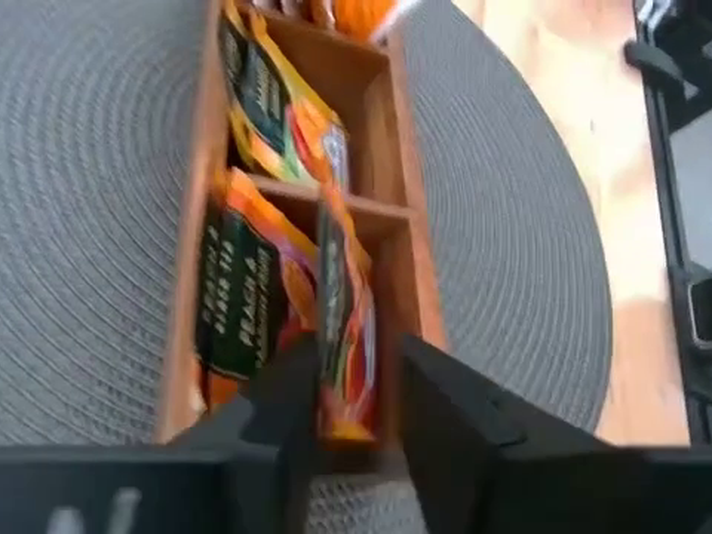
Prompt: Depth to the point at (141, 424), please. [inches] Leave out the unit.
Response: 5.6

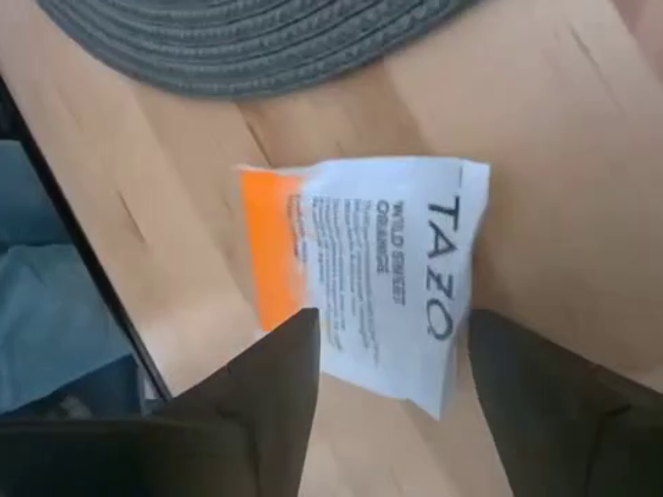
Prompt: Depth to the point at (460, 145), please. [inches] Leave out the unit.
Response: 3.8

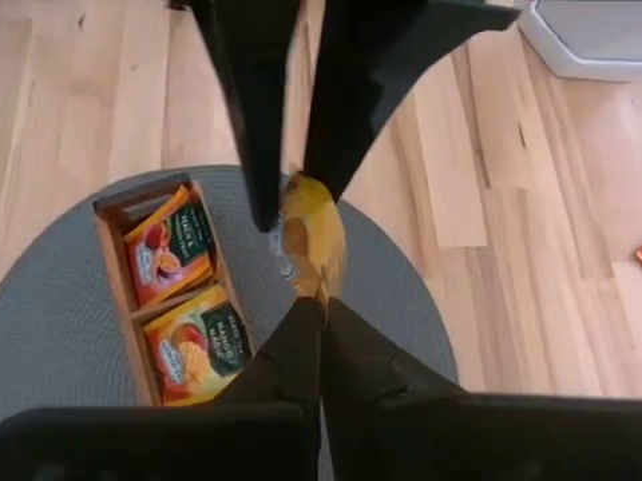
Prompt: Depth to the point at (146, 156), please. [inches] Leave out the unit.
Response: 14.5

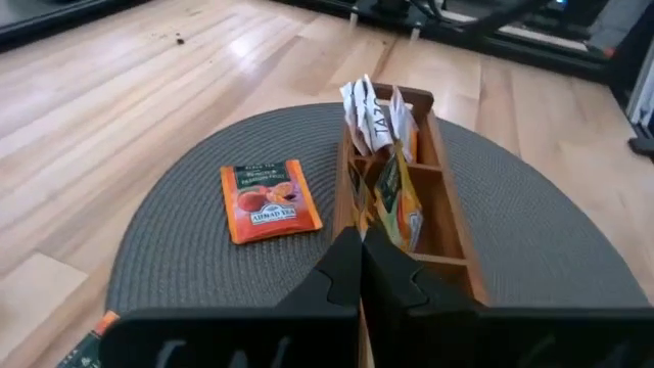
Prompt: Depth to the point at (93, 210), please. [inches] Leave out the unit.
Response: 9.3

